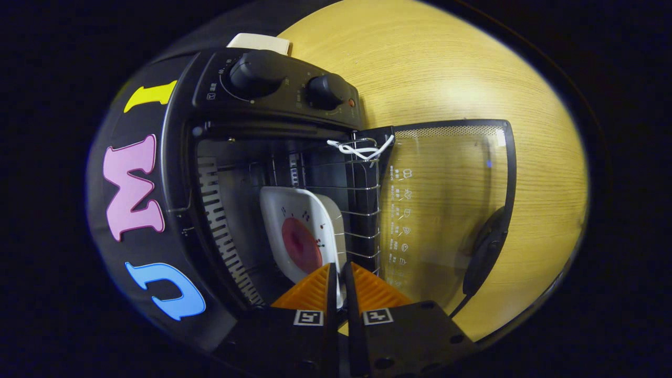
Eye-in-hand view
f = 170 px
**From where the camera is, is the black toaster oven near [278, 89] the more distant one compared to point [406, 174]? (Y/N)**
N

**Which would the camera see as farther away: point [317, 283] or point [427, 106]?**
Point [427, 106] is deeper.

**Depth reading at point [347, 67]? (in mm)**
Depth: 170 millimetres.

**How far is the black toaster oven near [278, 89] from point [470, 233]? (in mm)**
245 millimetres

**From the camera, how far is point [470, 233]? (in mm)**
Around 154 millimetres.

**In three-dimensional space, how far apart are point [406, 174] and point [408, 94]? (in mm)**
It comes to 106 millimetres.

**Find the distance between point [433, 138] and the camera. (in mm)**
It's about 151 millimetres away.

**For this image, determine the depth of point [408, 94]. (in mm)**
Point [408, 94] sits about 147 millimetres away.

